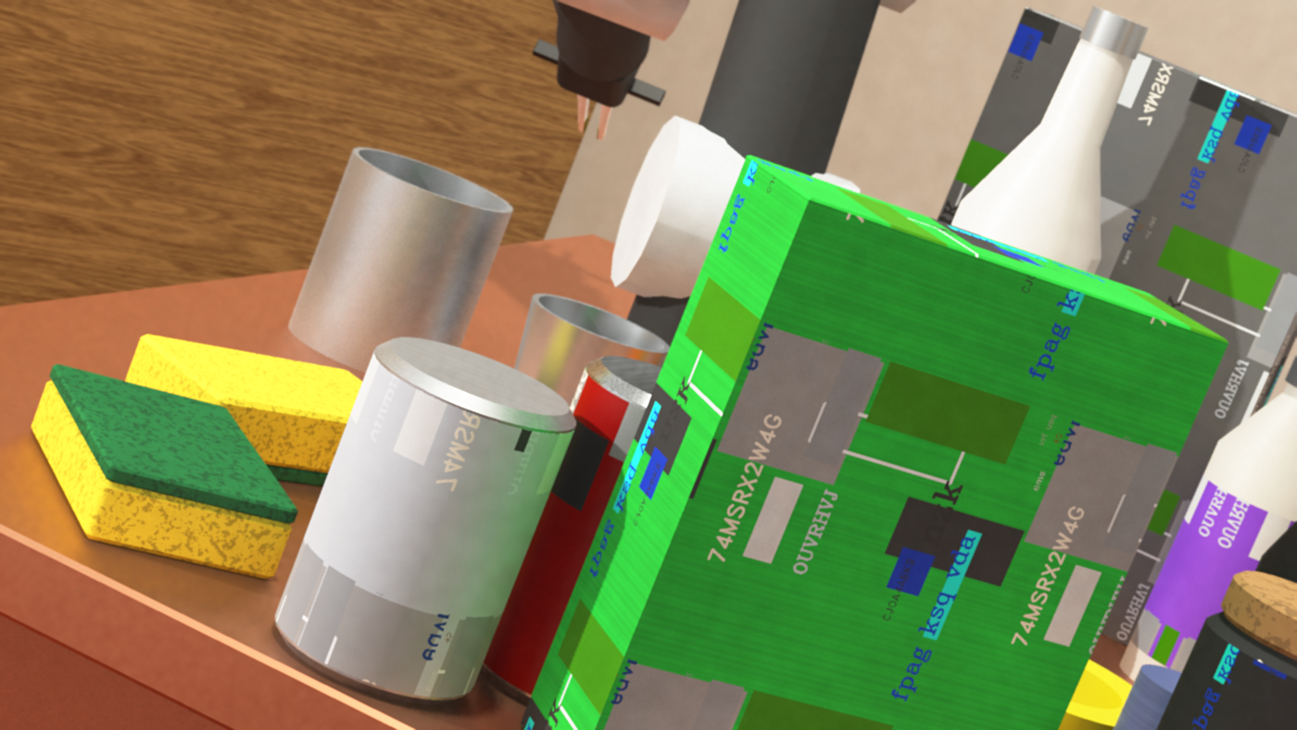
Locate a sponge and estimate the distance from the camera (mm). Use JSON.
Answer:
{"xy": [162, 473], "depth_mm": 967}

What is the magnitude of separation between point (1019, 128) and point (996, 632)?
54.6 centimetres

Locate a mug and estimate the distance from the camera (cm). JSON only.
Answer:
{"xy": [397, 258], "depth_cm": 134.5}

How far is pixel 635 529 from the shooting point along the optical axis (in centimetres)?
90.4

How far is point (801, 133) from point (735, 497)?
1.600ft

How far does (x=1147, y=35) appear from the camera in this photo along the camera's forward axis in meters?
4.178

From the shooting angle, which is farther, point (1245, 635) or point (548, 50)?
point (548, 50)

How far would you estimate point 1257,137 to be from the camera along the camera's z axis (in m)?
1.380

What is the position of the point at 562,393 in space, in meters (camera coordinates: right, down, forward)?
(-0.039, 0.013, 1.218)

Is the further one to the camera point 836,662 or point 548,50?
point 548,50

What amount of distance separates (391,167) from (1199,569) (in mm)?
461

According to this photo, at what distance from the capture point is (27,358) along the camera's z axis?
1.150 m

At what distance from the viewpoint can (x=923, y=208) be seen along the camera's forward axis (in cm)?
442.4

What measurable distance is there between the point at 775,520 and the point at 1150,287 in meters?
0.568

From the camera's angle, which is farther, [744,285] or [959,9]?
[959,9]

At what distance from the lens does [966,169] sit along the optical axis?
1433 mm

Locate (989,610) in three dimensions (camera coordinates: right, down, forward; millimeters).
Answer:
(117, 84, 923)

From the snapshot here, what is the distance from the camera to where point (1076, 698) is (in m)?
1.233

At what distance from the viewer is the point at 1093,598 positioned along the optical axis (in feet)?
3.069
